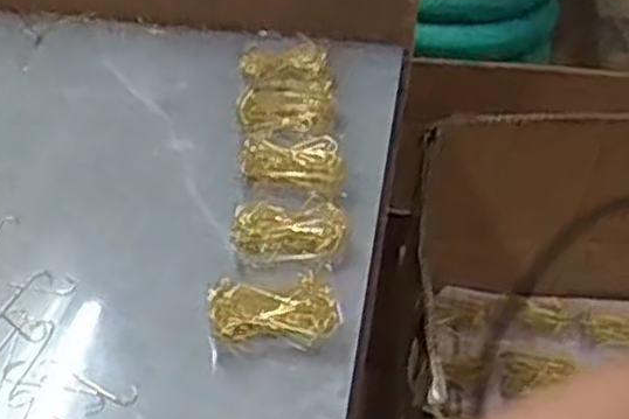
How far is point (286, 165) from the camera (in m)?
0.595
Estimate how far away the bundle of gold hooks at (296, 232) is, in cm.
55.6
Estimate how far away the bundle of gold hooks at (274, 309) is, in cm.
50.7
